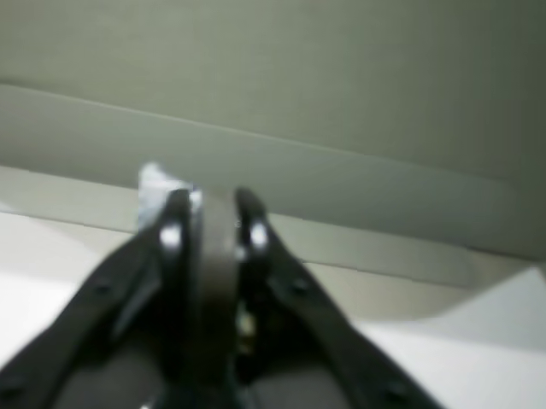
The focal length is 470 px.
- Which lies at the greater depth: the beige cardboard panel at (245, 62) or pixel (252, 165)?
A: pixel (252, 165)
B: the beige cardboard panel at (245, 62)
- A
- Which lies at the greater depth: pixel (181, 16) or pixel (531, 382)?
A: pixel (181, 16)
B: pixel (531, 382)
- B
- Which lies at the greater depth: pixel (114, 240) or pixel (406, 203)?
A: pixel (406, 203)
B: pixel (114, 240)
- A
- Estimate the camera's range to pixel (374, 305).
A: 466 mm
B: 200 mm
C: 131 mm
D: 305 mm
- A
- I'd like the distance from the camera to pixel (108, 186).
A: 864 mm
B: 249 mm
C: 464 mm
- C
- Based on this photo, what's the distance between the beige cardboard panel at (245, 62) and pixel (108, 186)?
A: 317 mm
B: 192 mm
- B
- Between pixel (252, 165) and pixel (114, 240), what's the distance?
A: 151 mm
B: 101 mm
- A
